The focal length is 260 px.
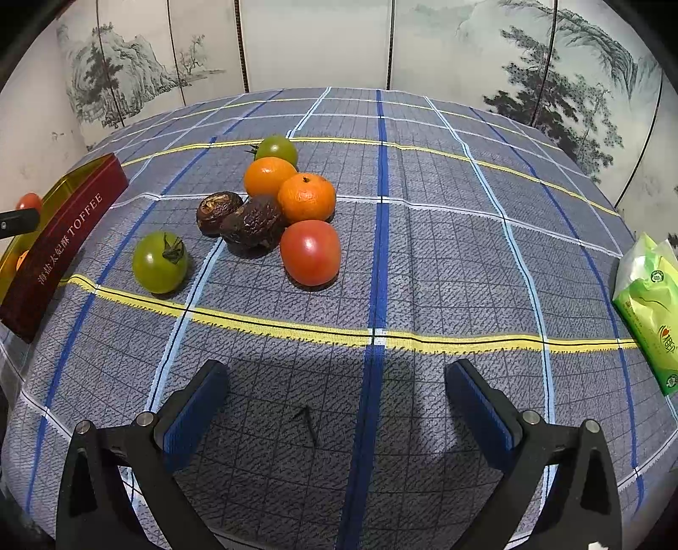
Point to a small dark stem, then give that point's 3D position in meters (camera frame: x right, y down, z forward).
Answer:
(308, 422), at (-0.012, 0.057, 0.100)

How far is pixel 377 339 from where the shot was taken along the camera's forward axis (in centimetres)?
12.2

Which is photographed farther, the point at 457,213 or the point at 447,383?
the point at 457,213

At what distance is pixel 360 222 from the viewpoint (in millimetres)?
171

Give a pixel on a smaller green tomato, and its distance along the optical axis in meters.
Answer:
(278,148), 0.182 meters

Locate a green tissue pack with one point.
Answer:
[648,305]

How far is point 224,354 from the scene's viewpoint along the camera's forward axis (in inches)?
4.62

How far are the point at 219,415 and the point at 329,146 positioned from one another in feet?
0.839

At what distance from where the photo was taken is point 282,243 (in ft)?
0.424

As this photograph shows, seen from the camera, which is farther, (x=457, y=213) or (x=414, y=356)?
(x=457, y=213)

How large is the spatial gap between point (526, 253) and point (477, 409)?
14.1cm

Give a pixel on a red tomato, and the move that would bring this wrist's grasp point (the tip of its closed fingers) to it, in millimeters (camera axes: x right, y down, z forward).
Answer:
[310, 252], offset (-14, -53, -6)

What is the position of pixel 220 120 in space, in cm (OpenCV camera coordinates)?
(-19.4, -27.9, 33.6)

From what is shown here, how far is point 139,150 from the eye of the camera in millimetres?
309

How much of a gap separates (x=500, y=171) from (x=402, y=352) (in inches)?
9.81

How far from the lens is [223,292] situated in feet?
0.456

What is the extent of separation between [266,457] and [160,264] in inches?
4.44

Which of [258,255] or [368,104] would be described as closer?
[258,255]

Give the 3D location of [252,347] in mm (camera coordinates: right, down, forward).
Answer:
(-41, 29, 120)

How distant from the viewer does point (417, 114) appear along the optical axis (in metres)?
0.334

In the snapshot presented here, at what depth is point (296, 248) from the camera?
124mm
